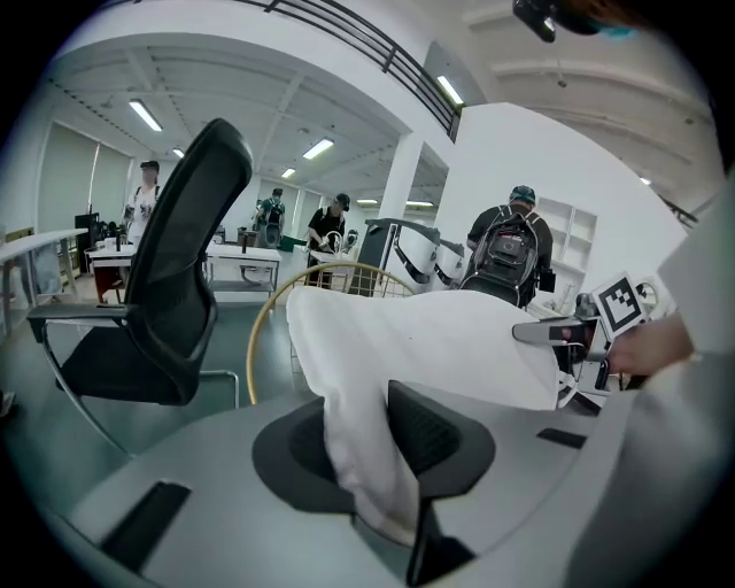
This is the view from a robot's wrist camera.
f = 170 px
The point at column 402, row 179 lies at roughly 6 feet from the camera.
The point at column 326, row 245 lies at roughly 8 feet from the camera.
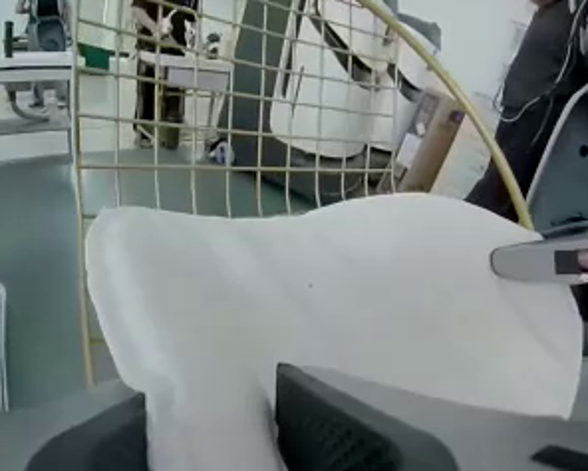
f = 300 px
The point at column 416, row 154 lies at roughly 5 feet from the camera.
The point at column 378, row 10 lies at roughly 1 foot from the camera.
